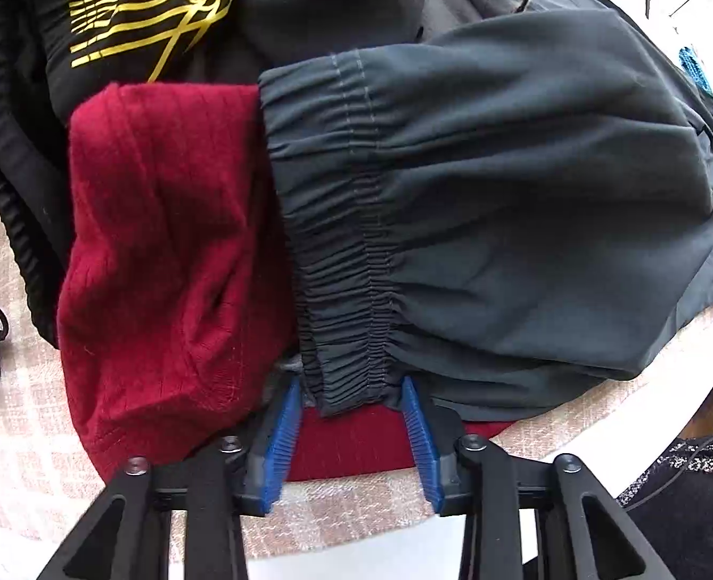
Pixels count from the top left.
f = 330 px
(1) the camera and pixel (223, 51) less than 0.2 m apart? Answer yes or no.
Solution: Yes
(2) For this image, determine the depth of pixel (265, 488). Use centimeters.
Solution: 6.1 cm
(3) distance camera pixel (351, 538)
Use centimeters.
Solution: 11.3 cm
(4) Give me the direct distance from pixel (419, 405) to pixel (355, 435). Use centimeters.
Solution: 3.4 cm
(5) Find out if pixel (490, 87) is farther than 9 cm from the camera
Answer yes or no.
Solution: No
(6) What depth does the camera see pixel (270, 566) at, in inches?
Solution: 4.2 in
